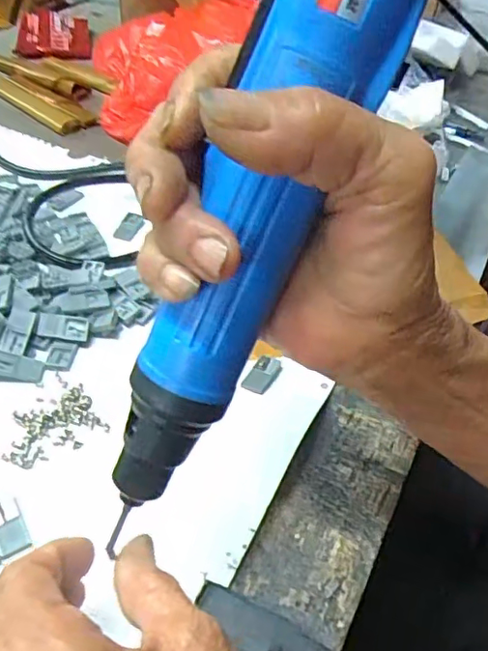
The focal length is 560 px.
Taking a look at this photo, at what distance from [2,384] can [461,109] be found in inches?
21.55

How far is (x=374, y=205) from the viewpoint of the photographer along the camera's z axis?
0.148 meters

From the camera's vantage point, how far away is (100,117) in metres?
0.543

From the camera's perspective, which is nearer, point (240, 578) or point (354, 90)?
point (354, 90)

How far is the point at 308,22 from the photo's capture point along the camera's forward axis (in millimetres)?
144

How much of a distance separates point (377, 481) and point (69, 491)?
0.149 metres

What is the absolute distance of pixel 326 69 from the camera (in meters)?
0.144

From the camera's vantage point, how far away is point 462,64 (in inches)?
26.10

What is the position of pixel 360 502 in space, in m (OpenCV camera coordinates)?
(0.057, 0.086, 0.272)

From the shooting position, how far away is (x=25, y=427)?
0.288 metres

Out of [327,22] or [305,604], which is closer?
[327,22]

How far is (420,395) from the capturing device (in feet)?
0.641

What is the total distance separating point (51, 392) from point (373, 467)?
0.175 metres

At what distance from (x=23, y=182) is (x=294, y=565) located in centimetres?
36.1

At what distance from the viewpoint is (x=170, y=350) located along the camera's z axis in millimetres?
168

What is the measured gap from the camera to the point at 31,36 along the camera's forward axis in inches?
26.74

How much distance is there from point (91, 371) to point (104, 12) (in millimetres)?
703

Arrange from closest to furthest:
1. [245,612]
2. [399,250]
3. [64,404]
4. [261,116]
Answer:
[261,116], [399,250], [245,612], [64,404]

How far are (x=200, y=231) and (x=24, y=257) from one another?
26.0cm

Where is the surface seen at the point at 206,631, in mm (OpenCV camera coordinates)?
(-12, 94, 172)

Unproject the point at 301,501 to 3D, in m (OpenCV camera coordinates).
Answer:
(0.027, 0.085, 0.269)

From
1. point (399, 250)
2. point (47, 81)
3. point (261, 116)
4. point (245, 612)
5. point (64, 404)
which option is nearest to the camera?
point (261, 116)

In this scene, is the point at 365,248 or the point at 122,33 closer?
the point at 365,248
